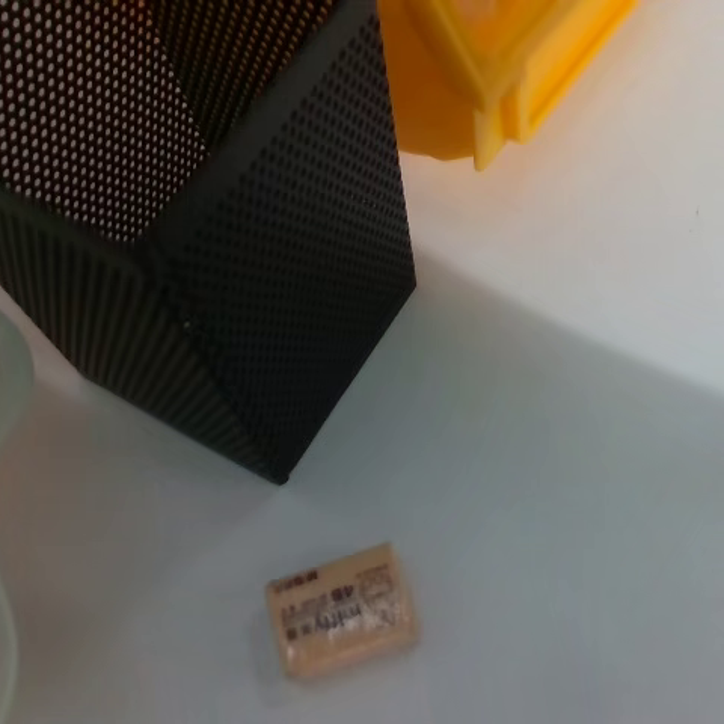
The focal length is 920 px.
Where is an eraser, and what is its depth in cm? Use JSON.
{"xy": [341, 611], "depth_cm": 21.3}
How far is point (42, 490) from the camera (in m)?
0.248
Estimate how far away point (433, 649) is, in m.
0.219
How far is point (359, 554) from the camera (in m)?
0.218
